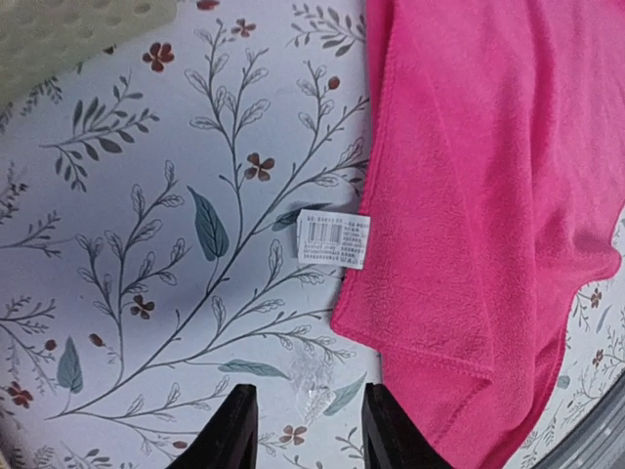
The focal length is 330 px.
please estimate depth for the small white tag located at 330,238
Report lengths in m. No need to be exact. Just the number. Answer: 0.16
will need to grip the small white tag located at 330,238, how wide is it
Report lengths in m. No need to be exact. Just the number. Answer: 0.03
Checking: how far is the pink towel from my camera right now in m? No need to be exact. Just the number. Answer: 0.17
